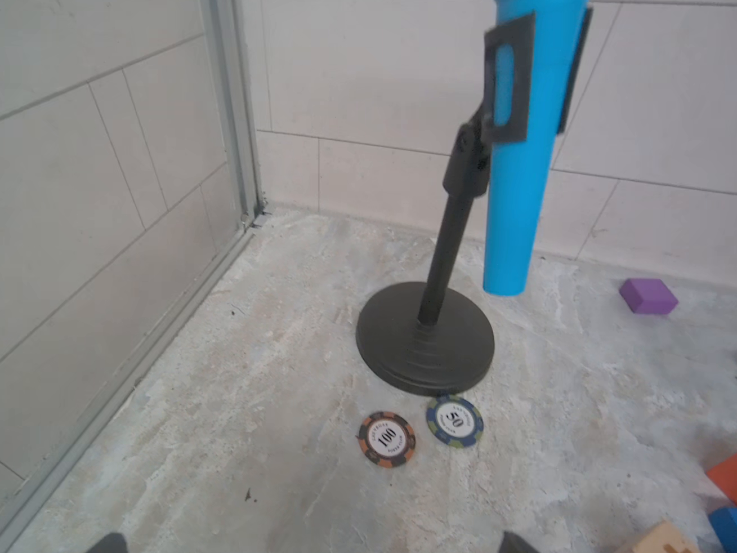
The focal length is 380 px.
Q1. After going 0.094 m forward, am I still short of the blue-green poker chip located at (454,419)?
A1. yes

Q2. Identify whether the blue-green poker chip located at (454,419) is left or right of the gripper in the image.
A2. right

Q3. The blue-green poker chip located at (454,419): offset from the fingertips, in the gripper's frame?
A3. right 0.102 m, down 0.089 m, forward 0.153 m

